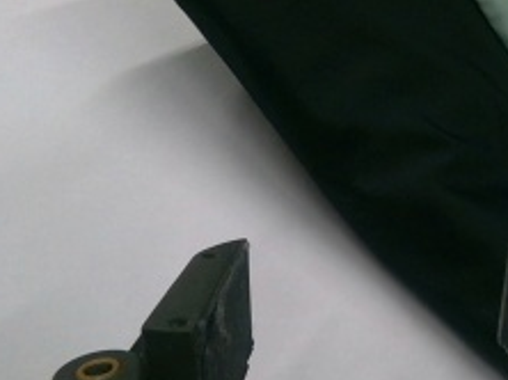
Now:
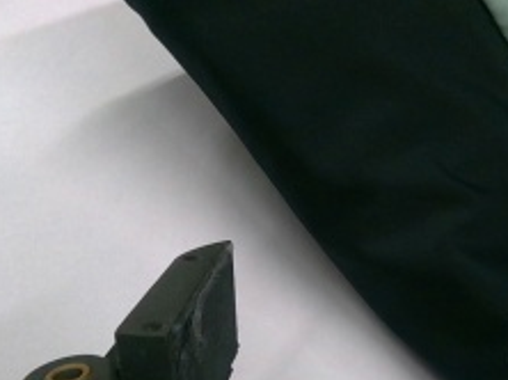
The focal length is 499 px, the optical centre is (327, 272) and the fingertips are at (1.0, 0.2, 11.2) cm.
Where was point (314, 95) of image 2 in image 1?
[318, 54]
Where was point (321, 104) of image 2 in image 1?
[324, 63]
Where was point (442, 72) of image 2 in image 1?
[428, 36]
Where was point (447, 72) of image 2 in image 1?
[432, 37]
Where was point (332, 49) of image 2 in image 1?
[334, 14]
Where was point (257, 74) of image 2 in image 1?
[269, 35]
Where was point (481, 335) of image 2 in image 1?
[459, 259]
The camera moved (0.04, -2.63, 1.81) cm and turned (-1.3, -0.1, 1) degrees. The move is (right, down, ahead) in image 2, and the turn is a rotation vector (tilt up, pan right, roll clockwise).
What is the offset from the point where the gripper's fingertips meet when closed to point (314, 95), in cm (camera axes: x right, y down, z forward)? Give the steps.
Same point in image 1: (318, 54)
Lens distortion: small
Corrected for the turn = (318, 54) rotated by (1.3, 0.1, -1) degrees = (315, 41)
Disparity in y = 41 - 95 = -54 px
Pixels from centre = 41 - 272 = -231 px
Depth = (focal length · move down - pixels from centre · move ahead) / disparity = (499 · (-2.63) - (-231) · 1.81) / (-54) = (-1312.37 - (-418.11)) / (-54) = -894.26 / (-54) = 16.6 cm
Right of the camera = (x - centre x) · depth / focal length = (314 - 327) · 16.6 / 499 = -0.4 cm
Down from the camera = (y - centre y) · depth / focal length = (95 - 272) · 16.6 / 499 = -5.9 cm
Offset = (right, down, depth) - fingertips = (-0.4, -5.9, 16.6) - (1.0, 0.2, 11.2) = (-1.4, -6.1, 5.4) cm
Between the fingers? no
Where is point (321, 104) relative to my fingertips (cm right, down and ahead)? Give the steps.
Same point in image 1: (324, 63)
Lens distortion: small
Corrected for the turn = (324, 63) rotated by (1.3, 0.1, -1) degrees = (321, 50)
Disparity in y = 50 - 104 = -54 px
Pixels from centre = 50 - 272 = -222 px
Depth = (focal length · move down - pixels from centre · move ahead) / disparity = (499 · (-2.63) - (-222) · 1.81) / (-54) = (-1312.37 - (-401.82)) / (-54) = -910.55 / (-54) = 16.9 cm
Right of the camera = (x - centre x) · depth / focal length = (321 - 327) · 16.9 / 499 = -0.2 cm
Down from the camera = (y - centre y) · depth / focal length = (104 - 272) · 16.9 / 499 = -5.7 cm
Offset = (right, down, depth) - fingertips = (-0.2, -5.7, 16.9) - (1.0, 0.2, 11.2) = (-1.2, -5.9, 5.7) cm
Between the fingers? no
